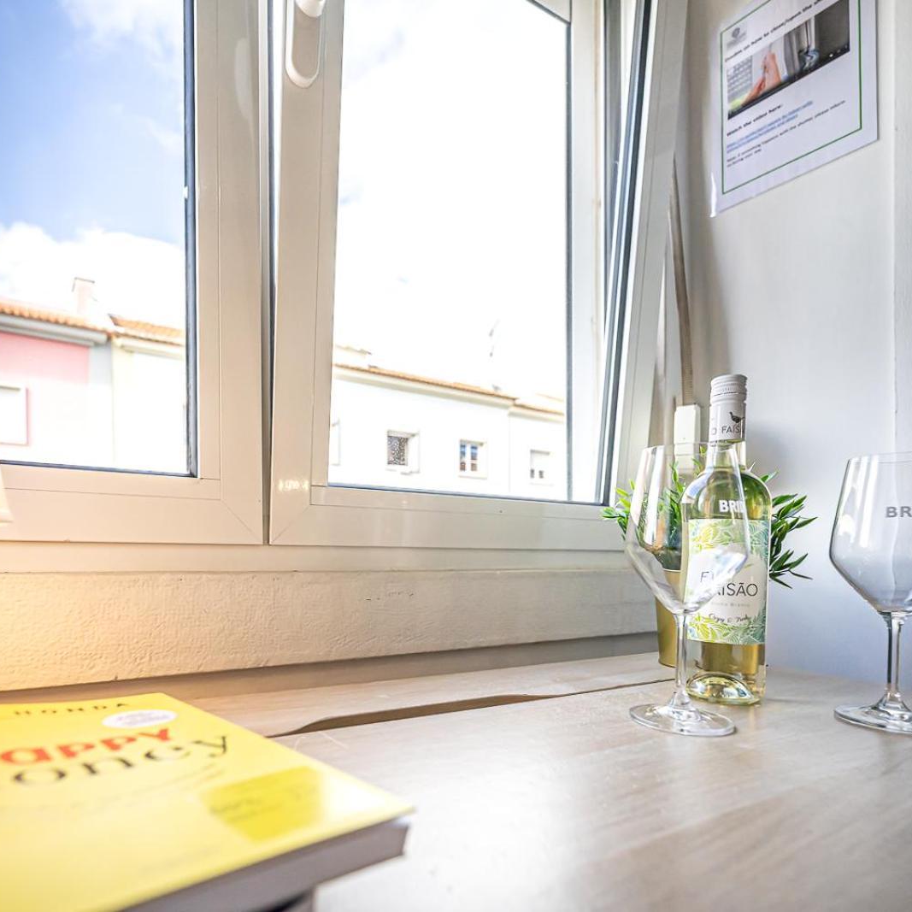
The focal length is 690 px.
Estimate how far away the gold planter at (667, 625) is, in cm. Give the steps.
Endpoints: (668, 571), (664, 666)
Actual span ~ 13.5 cm
Span in pixels = sqrt((668 - 664)**2 + (666 - 571)**2) = 95 px
Depth = focal length * actual span / span in pixels = 690 * 13.5 / 95 = 98.1 cm
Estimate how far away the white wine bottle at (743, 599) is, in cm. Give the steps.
Endpoints: (729, 375), (726, 705)
Actual span ~ 37.1 cm
Span in pixels = sqrt((729 - 726)**2 + (705 - 375)**2) = 330 px
Depth = focal length * actual span / span in pixels = 690 * 37.1 / 330 = 77.6 cm
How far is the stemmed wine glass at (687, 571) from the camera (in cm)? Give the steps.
Endpoints: (689, 444), (689, 736)
Actual span ~ 28.4 cm
Span in pixels = 736 - 444 = 292 px
Depth = focal length * actual span / span in pixels = 690 * 28.4 / 292 = 67.1 cm
